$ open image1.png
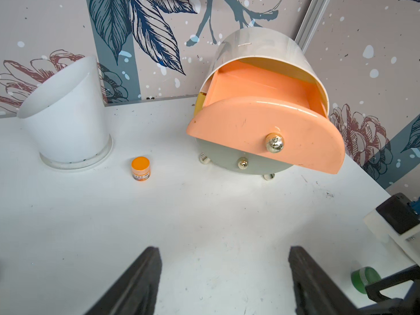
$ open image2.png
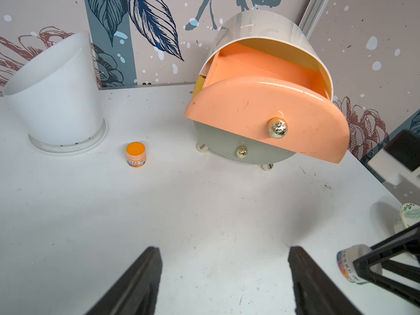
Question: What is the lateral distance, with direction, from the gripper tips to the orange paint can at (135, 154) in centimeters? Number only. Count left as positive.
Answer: 16

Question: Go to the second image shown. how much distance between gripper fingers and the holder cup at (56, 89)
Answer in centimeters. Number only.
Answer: 30

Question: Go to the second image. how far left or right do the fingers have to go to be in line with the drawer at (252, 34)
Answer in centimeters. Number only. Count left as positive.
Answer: -4

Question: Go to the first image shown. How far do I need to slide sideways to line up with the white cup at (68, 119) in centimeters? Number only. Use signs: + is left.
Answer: 23

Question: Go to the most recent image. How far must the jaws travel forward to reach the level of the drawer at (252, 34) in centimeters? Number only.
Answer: 24

